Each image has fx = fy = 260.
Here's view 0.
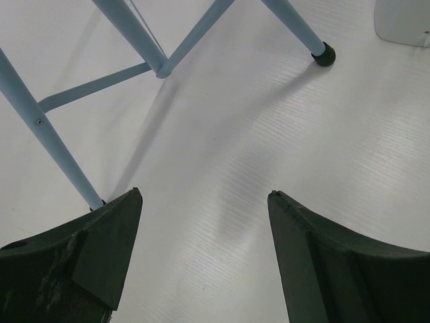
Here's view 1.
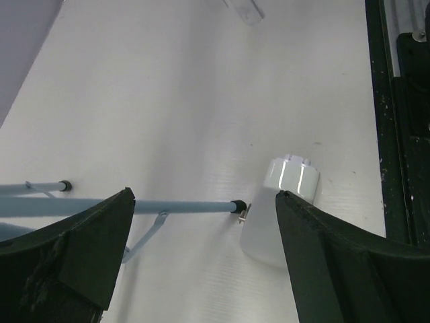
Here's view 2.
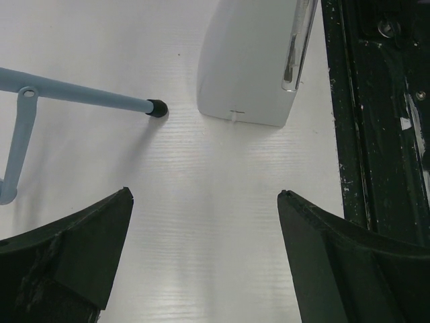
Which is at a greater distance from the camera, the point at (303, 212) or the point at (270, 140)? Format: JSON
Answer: {"estimate": "point at (270, 140)"}
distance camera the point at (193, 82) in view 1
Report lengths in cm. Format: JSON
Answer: {"estimate_cm": 49.5}
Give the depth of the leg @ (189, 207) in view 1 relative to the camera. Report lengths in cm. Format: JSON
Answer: {"estimate_cm": 28.7}
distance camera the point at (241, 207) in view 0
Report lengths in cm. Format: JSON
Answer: {"estimate_cm": 27.8}
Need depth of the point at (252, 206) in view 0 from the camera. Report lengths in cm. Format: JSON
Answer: {"estimate_cm": 27.6}
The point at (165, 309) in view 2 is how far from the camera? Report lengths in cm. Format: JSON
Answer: {"estimate_cm": 26.4}
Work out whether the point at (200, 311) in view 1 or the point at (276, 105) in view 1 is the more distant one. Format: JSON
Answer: {"estimate": "point at (276, 105) in view 1"}
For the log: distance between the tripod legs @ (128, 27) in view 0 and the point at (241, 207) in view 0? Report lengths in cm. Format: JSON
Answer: {"estimate_cm": 19.6}
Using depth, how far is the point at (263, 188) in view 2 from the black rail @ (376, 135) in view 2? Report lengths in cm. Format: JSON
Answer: {"estimate_cm": 15.7}
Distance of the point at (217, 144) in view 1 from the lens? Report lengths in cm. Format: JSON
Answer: {"estimate_cm": 43.6}
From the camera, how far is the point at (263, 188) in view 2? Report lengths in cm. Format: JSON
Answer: {"estimate_cm": 29.6}
